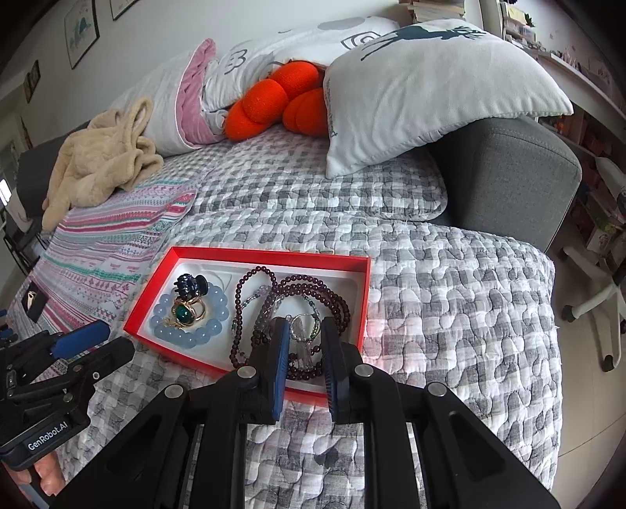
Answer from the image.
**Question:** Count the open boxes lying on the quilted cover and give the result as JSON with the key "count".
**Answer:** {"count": 1}

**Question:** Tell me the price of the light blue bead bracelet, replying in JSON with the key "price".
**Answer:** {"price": "can't tell from the photo"}

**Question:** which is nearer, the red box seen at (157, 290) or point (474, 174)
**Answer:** red box seen at (157, 290)

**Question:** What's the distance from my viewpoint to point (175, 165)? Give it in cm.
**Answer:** 65.9

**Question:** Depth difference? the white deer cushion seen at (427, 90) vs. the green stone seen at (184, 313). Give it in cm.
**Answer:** 4.6

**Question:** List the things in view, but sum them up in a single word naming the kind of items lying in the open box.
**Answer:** Jewelry

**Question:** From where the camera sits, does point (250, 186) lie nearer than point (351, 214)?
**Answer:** No

